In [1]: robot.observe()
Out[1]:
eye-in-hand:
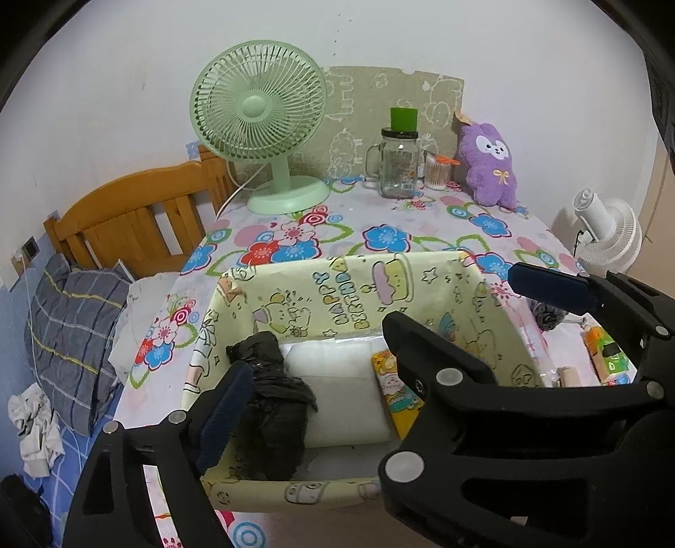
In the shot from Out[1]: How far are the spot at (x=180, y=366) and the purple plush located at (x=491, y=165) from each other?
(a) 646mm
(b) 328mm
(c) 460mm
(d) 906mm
a
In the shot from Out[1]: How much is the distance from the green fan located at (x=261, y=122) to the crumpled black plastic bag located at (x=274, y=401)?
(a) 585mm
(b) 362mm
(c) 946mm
b
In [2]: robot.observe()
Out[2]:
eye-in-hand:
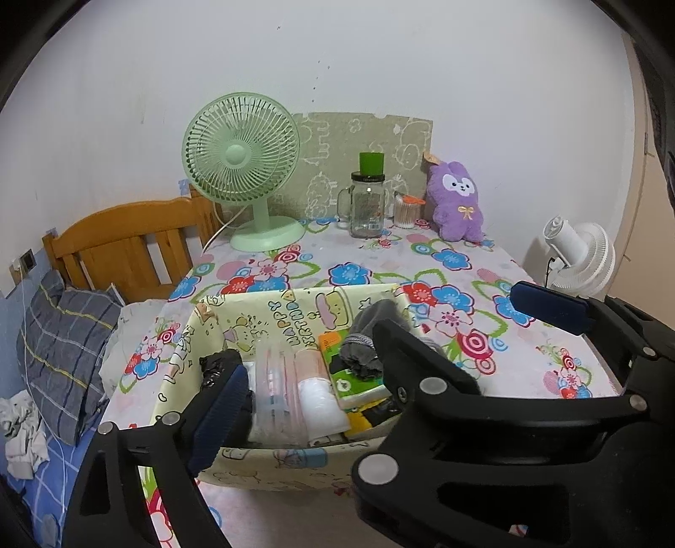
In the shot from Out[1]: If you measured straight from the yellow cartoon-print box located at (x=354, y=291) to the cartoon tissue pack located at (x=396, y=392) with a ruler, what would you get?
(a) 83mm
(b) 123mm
a
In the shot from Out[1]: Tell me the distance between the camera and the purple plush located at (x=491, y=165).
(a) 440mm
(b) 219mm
a
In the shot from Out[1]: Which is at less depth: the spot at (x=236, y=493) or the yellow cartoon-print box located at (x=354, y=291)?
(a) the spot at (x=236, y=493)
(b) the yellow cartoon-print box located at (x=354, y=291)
a
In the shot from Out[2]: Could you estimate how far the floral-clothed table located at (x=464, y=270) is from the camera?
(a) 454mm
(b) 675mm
a
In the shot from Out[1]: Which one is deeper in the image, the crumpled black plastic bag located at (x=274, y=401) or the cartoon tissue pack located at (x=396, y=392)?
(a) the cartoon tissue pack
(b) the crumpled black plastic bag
a
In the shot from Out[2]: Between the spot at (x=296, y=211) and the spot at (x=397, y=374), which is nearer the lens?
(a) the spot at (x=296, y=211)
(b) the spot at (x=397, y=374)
b
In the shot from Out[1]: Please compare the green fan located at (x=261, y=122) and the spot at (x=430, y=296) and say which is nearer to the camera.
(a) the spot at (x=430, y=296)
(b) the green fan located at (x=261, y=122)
a
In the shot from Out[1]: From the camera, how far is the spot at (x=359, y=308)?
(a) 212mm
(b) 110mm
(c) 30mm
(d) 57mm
a
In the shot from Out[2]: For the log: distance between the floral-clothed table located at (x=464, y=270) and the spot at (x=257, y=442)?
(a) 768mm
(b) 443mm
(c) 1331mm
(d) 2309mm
b
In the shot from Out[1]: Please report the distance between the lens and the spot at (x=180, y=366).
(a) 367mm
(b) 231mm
b
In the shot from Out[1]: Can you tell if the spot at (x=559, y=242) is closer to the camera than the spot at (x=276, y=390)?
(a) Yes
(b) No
b
